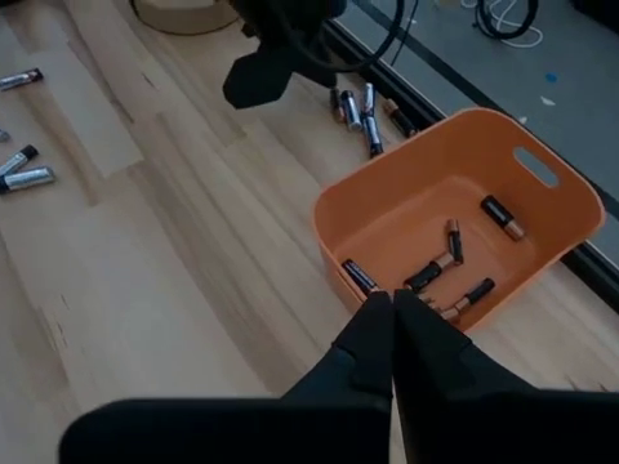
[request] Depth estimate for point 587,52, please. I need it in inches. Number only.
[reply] 72.7
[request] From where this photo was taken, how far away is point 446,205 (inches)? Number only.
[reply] 15.5
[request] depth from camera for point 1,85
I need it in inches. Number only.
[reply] 17.9
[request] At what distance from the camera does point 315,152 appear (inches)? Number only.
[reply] 16.8
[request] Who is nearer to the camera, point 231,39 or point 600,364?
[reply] point 600,364
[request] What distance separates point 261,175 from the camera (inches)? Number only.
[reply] 16.2
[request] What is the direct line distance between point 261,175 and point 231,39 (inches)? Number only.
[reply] 8.2
